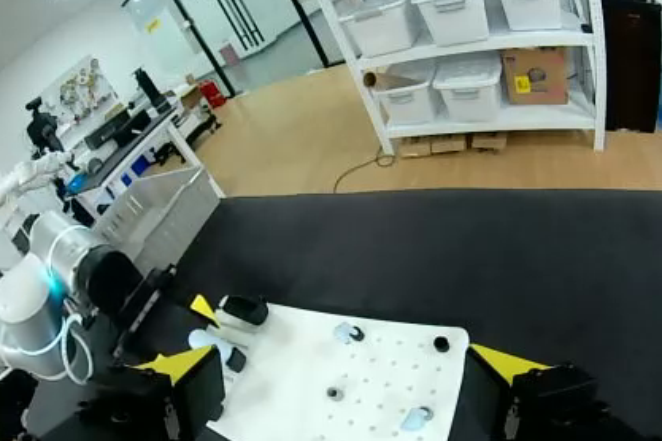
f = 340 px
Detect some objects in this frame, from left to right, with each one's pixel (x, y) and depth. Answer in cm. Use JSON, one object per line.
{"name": "white storage bin", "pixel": [416, 103], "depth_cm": 155.6}
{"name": "cardboard box", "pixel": [421, 146], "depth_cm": 173.9}
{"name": "cardboard box", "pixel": [450, 143], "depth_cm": 164.5}
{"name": "white storage bin", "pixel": [470, 89], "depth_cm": 134.2}
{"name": "cardboard box", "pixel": [483, 140], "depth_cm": 155.8}
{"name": "cardboard box", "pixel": [537, 75], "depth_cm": 127.1}
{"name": "white metal shelf", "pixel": [570, 34], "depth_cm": 96.1}
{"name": "white metal shelf", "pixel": [578, 113], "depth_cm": 127.4}

